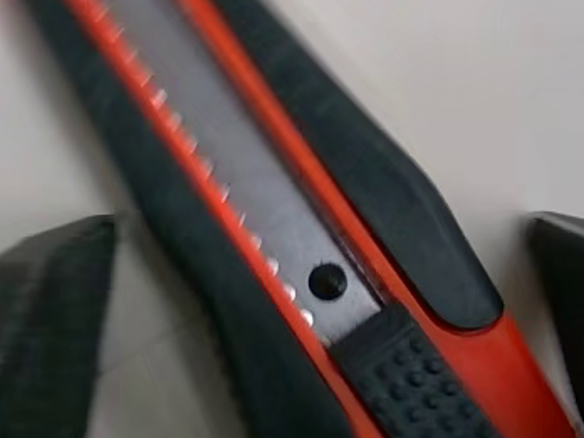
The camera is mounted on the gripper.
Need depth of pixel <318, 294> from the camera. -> 8.5 centimeters, roughly.
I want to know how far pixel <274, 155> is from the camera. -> It's 9.0 centimeters away.
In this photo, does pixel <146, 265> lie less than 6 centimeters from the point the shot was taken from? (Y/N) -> N.
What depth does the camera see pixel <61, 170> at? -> Estimated at 9.8 centimeters.
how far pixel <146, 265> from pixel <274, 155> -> Roughly 2.4 centimeters.
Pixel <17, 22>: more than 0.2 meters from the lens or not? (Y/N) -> N.
